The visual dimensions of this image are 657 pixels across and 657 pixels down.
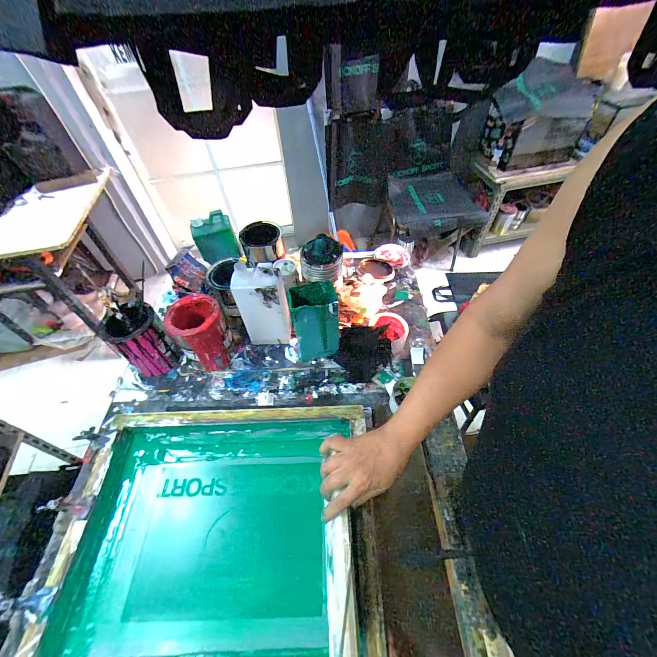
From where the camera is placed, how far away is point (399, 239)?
78.93 inches

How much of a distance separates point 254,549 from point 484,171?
215.3 cm

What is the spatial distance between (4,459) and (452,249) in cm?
246.4

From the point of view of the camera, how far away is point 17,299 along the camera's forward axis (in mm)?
1542

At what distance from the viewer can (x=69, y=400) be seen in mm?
1658

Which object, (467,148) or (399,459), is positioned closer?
(399,459)

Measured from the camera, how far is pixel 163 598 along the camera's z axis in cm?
48.6

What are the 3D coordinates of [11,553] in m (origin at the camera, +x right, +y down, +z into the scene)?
(-1.086, 0.770, 1.054)

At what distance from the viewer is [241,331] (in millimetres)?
748

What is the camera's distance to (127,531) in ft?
1.776

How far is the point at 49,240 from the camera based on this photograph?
1583 millimetres

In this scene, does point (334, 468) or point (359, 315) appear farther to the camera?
point (359, 315)

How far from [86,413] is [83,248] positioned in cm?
91.2

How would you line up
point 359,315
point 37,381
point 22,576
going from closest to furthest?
point 359,315 → point 22,576 → point 37,381

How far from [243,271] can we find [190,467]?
1.291 feet

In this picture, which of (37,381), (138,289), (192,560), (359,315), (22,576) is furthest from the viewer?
(138,289)

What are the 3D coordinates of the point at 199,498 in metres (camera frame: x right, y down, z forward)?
(-0.235, 0.310, 0.561)

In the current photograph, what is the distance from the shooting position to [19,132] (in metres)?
1.266

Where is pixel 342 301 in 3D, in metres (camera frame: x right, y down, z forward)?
(0.037, -0.070, 0.794)

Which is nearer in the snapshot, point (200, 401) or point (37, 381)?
point (200, 401)

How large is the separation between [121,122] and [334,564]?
2213 millimetres

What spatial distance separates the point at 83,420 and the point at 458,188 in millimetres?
2512

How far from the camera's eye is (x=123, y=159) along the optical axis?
1.757 metres
